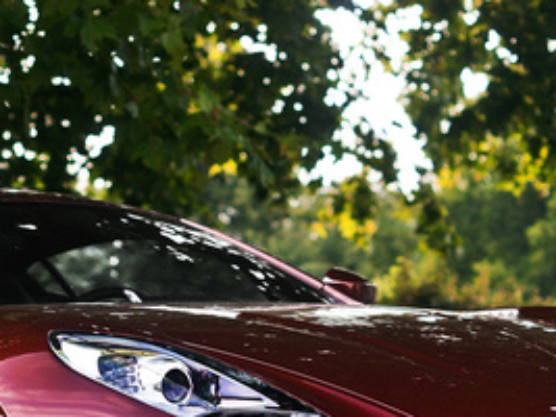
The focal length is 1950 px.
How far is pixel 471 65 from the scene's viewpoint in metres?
16.8

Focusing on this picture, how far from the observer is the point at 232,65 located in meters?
15.8

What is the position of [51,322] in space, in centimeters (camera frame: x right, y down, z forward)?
(-50, 25, 431)

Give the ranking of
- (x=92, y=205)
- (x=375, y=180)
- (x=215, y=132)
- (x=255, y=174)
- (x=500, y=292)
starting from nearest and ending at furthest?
(x=92, y=205)
(x=215, y=132)
(x=255, y=174)
(x=375, y=180)
(x=500, y=292)

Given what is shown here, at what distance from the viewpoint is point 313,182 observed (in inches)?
677

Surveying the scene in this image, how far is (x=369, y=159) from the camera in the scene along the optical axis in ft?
57.7

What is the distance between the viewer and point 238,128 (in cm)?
1099

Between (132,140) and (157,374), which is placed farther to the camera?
(132,140)

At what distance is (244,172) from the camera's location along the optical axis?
45.1 ft

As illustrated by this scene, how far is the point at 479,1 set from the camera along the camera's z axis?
16.6 m

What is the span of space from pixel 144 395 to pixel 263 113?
39.1ft

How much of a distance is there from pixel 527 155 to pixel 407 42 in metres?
1.62

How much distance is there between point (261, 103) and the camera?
1554cm

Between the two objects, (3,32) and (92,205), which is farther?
(3,32)

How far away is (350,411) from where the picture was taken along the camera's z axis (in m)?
3.98

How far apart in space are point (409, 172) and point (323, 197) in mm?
1428

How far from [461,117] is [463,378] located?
12541 millimetres

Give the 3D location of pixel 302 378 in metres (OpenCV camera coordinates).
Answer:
(0.05, 0.36, 4.09)

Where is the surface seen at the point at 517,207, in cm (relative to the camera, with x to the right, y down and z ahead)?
(943, -3, 7817)

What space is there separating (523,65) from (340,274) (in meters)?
10.2

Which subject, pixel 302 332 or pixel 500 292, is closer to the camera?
pixel 302 332

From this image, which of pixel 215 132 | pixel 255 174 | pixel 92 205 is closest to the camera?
pixel 92 205

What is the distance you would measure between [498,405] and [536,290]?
71.2 m
